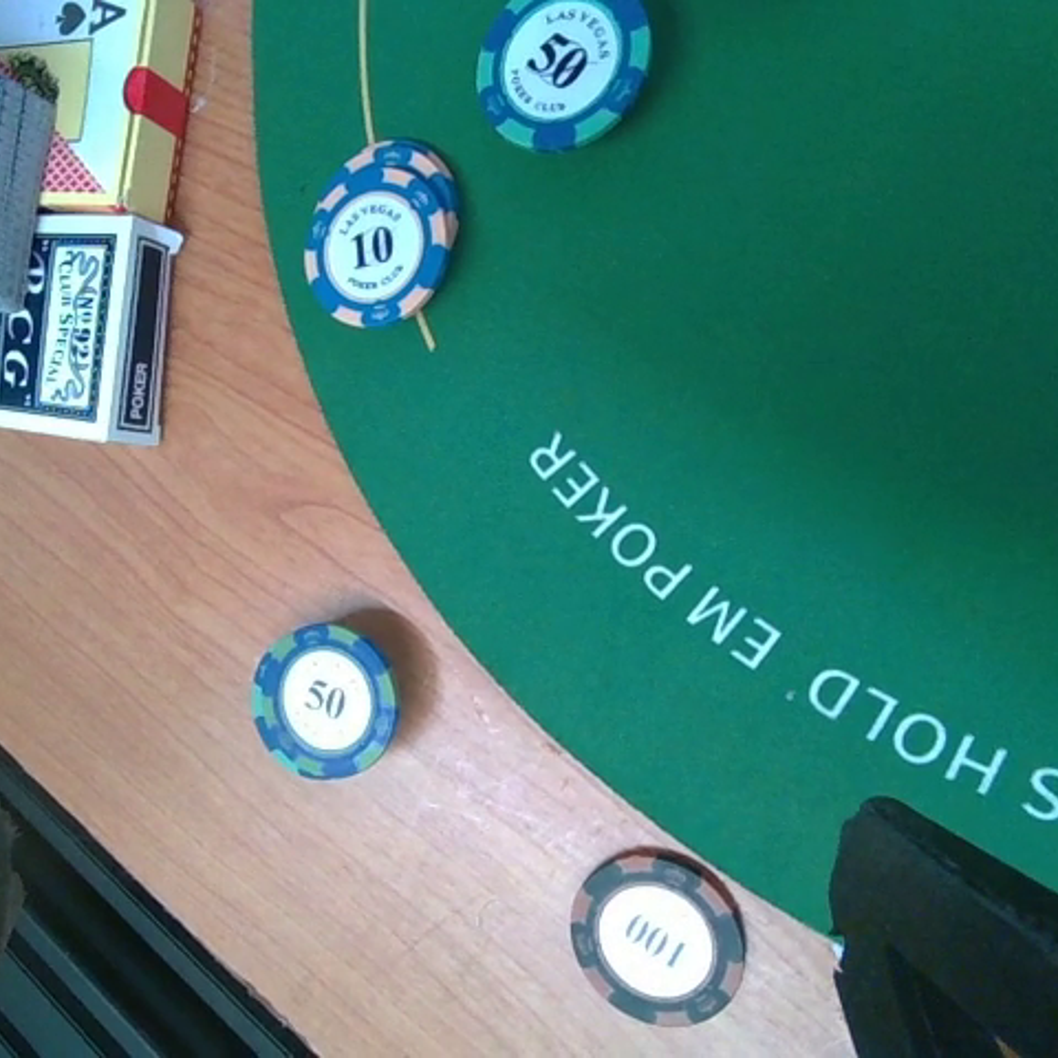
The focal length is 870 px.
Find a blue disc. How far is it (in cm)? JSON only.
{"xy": [563, 65], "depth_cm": 19.4}
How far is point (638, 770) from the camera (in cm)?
20.3
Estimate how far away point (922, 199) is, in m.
0.177
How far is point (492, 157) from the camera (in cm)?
21.6
